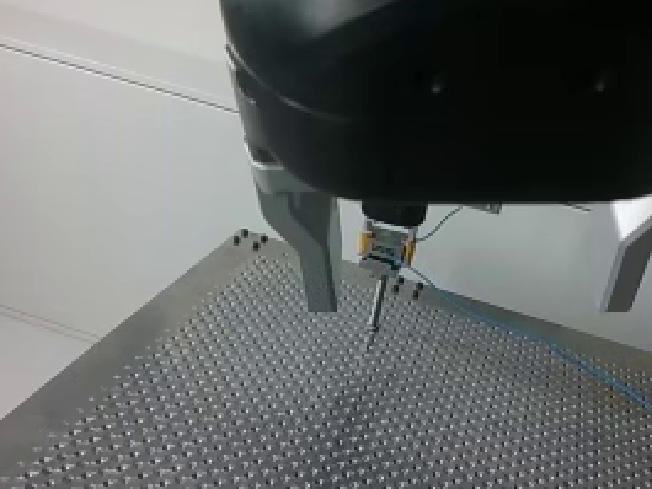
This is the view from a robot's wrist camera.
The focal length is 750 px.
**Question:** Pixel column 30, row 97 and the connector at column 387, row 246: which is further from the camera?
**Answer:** pixel column 30, row 97

